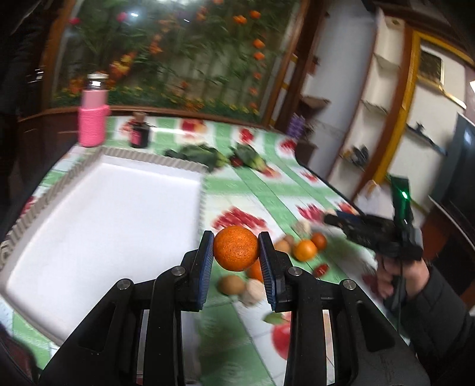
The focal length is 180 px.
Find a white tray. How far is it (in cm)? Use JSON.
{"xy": [122, 217], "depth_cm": 21.2}
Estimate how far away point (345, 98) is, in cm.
136.4
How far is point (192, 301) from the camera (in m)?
0.065
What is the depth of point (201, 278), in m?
0.076
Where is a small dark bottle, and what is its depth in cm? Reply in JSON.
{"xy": [141, 129], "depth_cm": 39.3}
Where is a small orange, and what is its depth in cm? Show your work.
Pixel: (236, 246)
Endpoints: (236, 225), (236, 271)
Size in the image = 271 - 225 = 46 px
Real size ~ 2.9 cm
Distance from the camera = focal length * real size / size in the image = 180 * 2.9 / 46 = 11.3 cm
